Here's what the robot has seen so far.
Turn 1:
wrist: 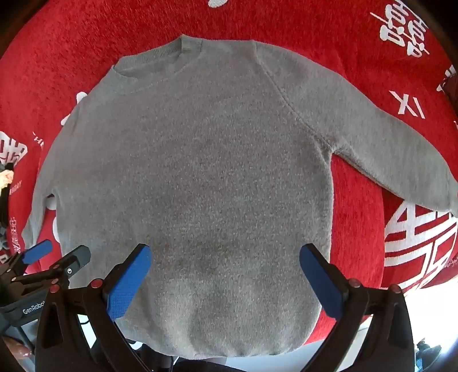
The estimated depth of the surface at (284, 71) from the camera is 6 inches.
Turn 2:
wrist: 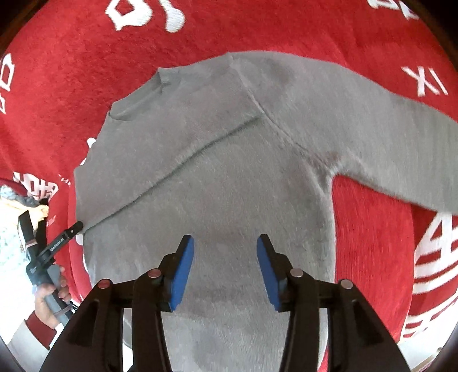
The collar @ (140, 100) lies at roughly 10 inches from the camera.
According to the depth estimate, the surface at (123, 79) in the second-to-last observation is 8 inches from the camera.
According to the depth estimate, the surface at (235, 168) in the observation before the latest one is 6 inches from the camera.
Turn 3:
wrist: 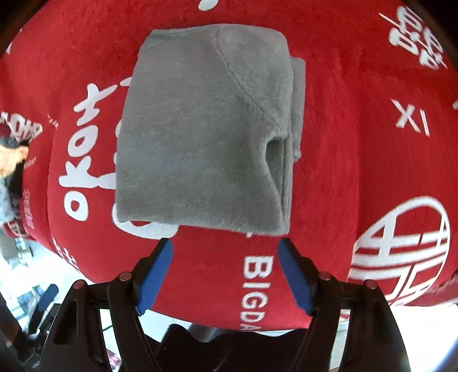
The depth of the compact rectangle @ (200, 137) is 7 inches.
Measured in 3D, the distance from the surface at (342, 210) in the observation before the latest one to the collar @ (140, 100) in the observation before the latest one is 13 inches.
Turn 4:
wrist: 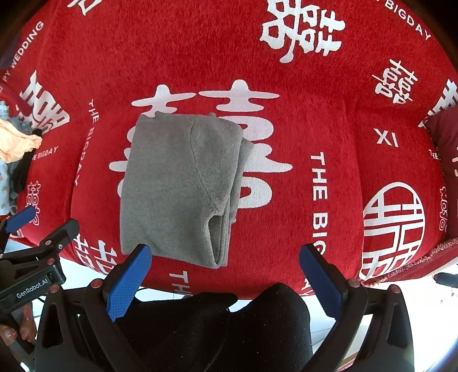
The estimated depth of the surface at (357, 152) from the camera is 14 inches.
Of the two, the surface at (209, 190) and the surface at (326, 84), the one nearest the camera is the surface at (209, 190).
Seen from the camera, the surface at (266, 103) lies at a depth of 15 inches.
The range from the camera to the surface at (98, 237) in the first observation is 7 inches.
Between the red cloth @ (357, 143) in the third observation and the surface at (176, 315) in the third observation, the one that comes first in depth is the red cloth @ (357, 143) in the third observation.
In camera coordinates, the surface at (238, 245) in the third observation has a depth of 8 inches.
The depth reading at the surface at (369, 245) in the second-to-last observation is 7 inches.
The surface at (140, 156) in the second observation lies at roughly 9 inches from the camera.
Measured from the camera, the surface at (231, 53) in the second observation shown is 7 inches away.
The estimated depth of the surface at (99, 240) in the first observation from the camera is 7 inches.
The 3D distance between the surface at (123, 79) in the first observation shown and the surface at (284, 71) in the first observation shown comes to 9 inches.
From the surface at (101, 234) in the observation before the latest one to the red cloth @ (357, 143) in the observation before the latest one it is 17 inches.
